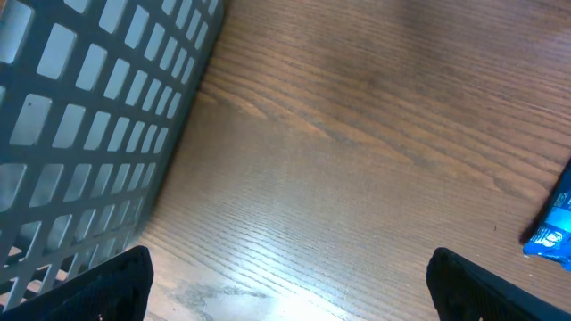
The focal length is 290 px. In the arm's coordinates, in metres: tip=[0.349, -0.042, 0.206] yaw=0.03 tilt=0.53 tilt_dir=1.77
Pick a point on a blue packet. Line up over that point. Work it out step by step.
Blue packet: at (548, 244)
Where the gripper would land: (306, 205)
Gap right in the picture ≈ 0.224 m
Gap up in the picture ≈ -0.032 m
Picture right, in the arm's axes = (cos(yaw), sin(yaw)) = (cos(0.03), sin(0.03)) = (1.000, 0.030)
Picture up, in the arm's axes = (-sin(yaw), cos(yaw)) = (-0.030, 1.000)
Move = gap right * picture right + gap up * picture up = 0.224 * (1.000, 0.030) + (-0.032) * (-0.030, 1.000) = (0.225, -0.025) m
Target = tip + move = (0.349, -0.042) + (0.225, -0.025) = (0.574, -0.067) m
Length of the move = sqrt(0.225^2 + (-0.025)^2) = 0.226 m
Lined up already (within 0.02 m)? 0.226 >= 0.02, so no
